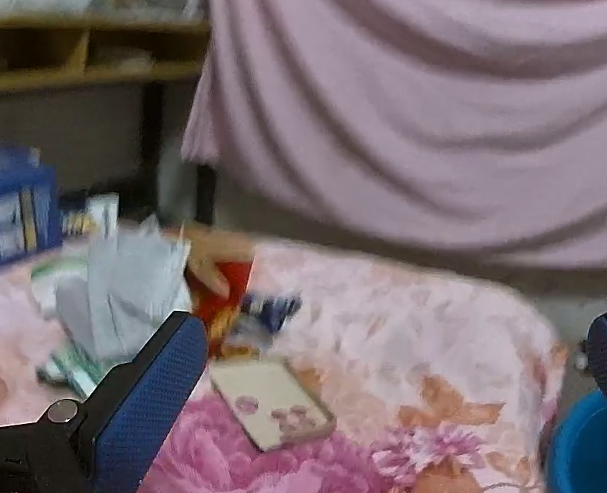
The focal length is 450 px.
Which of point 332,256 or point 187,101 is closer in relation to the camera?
point 332,256

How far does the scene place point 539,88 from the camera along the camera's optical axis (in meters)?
0.892

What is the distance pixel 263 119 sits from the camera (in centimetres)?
118.0

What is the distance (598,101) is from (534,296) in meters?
0.552

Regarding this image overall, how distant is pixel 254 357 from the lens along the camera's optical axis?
281 millimetres

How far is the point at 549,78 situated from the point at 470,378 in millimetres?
888

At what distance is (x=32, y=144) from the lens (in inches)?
45.13

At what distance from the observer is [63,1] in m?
1.042

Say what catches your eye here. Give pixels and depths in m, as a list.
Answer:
- wooden wall shelf [29,56]: 0.917 m

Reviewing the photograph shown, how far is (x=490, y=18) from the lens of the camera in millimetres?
886

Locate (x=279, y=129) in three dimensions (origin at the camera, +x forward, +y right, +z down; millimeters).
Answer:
(1156, -68, -302)

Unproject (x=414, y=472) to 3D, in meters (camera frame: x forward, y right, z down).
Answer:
(0.204, 0.050, 0.116)

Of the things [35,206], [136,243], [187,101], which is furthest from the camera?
[187,101]

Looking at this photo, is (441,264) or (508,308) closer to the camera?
(508,308)

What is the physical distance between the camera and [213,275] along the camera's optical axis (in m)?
0.264

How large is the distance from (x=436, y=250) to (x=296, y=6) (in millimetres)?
732

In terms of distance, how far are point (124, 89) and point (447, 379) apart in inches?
57.17

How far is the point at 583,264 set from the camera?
0.939 metres
